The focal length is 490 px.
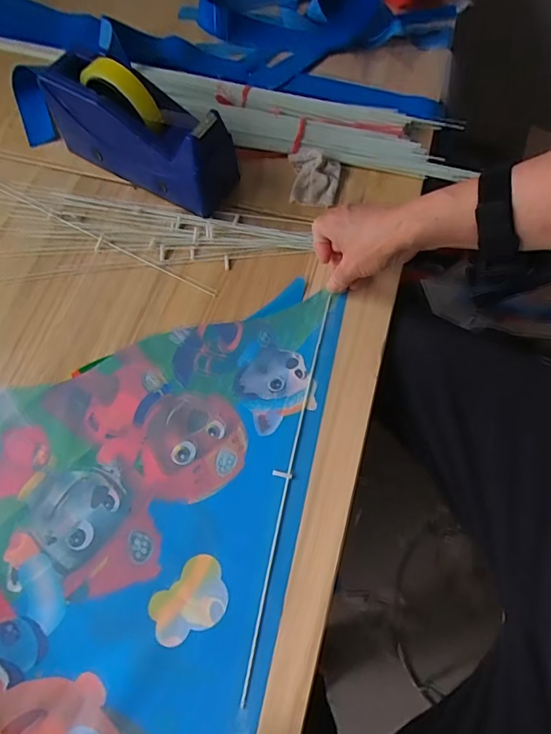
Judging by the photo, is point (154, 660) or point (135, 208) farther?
point (135, 208)

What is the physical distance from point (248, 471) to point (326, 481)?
2.97 inches

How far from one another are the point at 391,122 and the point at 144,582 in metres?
0.540

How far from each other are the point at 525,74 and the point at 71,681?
3.183 feet

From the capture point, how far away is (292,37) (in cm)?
65.0

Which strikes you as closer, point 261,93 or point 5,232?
point 5,232

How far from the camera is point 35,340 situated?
1.585 ft

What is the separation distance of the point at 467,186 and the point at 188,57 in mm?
464

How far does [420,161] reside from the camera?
21.26 inches

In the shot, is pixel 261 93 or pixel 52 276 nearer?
pixel 52 276

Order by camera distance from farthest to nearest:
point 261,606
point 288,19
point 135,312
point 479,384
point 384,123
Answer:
point 288,19 > point 384,123 > point 135,312 > point 479,384 > point 261,606

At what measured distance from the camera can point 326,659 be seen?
2.617 feet

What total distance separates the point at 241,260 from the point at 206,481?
0.765 feet

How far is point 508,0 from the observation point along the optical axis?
0.626 m

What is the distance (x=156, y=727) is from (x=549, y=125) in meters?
1.108

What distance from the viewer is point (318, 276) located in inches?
19.39

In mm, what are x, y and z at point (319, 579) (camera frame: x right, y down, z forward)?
(38, 183, 416)

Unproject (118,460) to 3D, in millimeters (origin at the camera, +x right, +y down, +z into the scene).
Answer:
(-141, 83, 433)

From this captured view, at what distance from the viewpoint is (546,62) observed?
74.1cm

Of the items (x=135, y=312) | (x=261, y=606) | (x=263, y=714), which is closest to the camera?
(x=263, y=714)

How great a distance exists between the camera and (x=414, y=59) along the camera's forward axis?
2.124 ft

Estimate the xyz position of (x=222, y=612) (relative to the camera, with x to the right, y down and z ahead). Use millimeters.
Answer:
(-42, 196, 387)

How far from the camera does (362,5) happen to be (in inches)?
24.53
